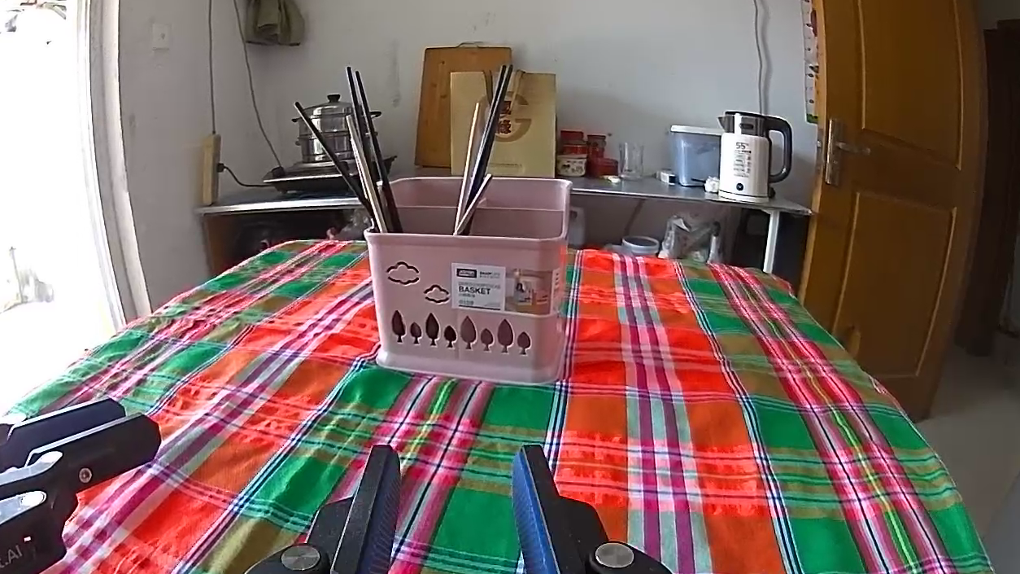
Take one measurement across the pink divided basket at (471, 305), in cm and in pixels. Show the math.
Actual size ~ 14.2 cm
Edge pixels: (371, 275), (563, 282)
Size in the image = sqrt((563 - 371)**2 + (282 - 275)**2) = 192 px
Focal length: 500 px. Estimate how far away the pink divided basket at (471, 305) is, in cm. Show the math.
Depth = focal length * actual size / size in the image = 500 * 14.2 / 192 = 37.0 cm
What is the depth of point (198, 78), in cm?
132.7
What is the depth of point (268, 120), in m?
1.732
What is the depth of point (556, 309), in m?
0.351
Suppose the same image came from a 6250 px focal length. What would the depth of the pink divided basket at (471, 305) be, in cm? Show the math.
Depth = focal length * actual size / size in the image = 6250 * 14.2 / 192 = 462.2 cm
